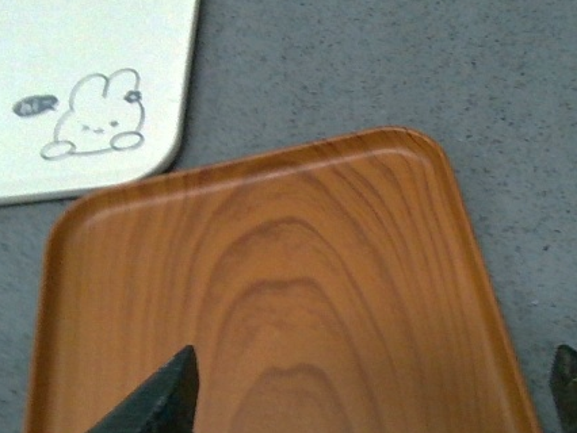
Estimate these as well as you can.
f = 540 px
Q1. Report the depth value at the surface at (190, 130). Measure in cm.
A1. 34.2cm

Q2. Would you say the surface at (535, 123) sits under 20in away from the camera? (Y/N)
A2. Y

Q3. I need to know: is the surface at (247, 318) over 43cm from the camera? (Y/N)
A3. N

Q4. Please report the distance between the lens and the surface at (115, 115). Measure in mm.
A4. 357mm

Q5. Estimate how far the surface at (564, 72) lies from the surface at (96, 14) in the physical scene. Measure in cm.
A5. 33.3cm

